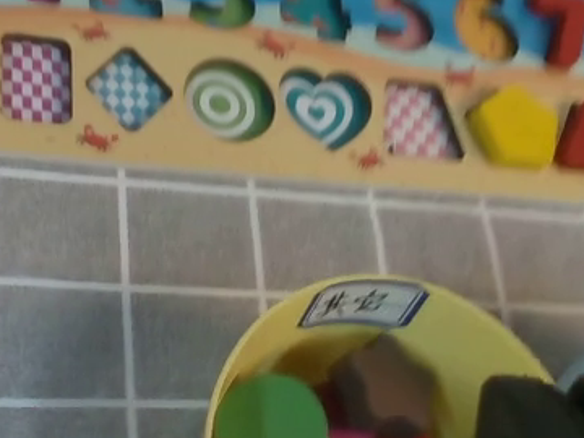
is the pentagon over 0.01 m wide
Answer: Yes
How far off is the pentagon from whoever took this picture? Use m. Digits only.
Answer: 0.378
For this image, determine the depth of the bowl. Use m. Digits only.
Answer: 0.263
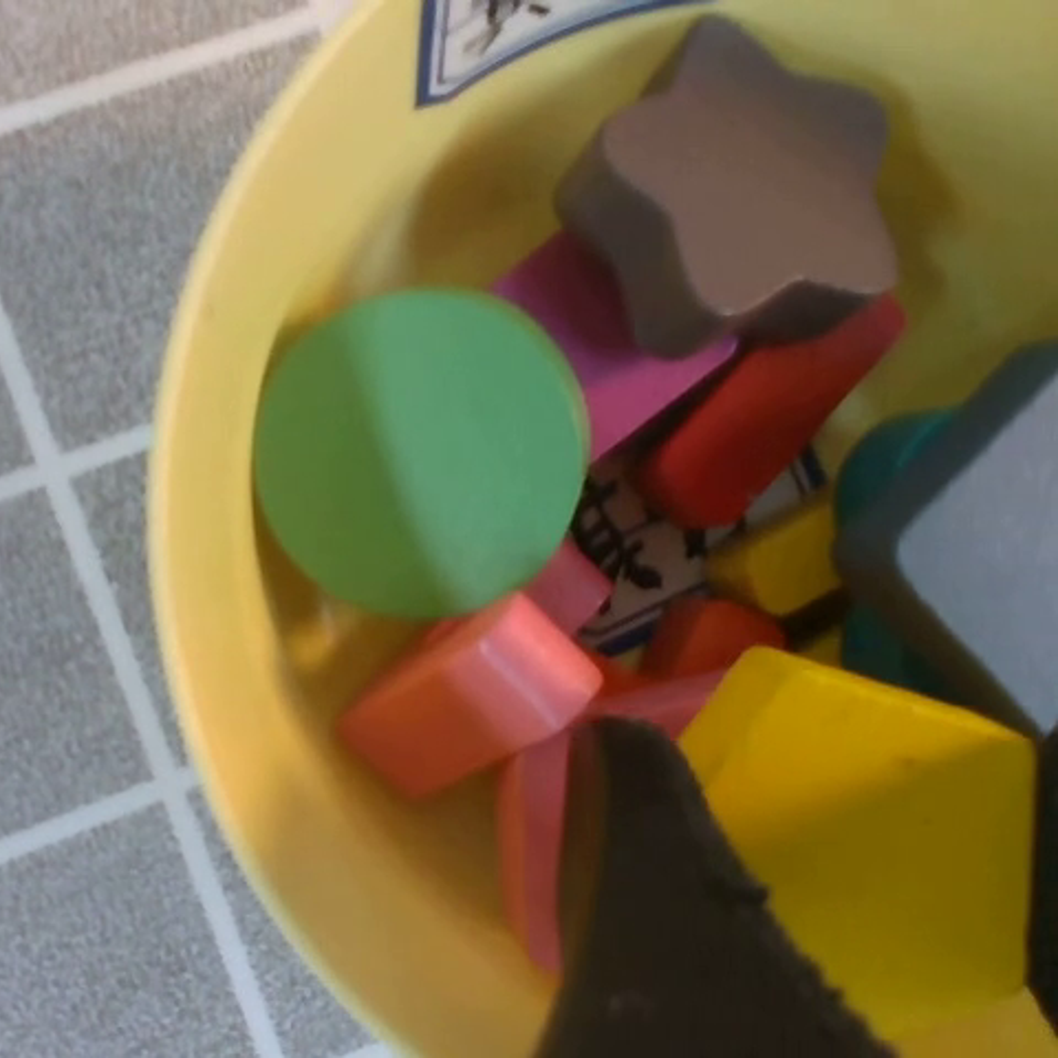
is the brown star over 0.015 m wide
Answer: Yes
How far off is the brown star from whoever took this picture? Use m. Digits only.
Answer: 0.133
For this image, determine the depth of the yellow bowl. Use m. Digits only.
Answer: 0.117
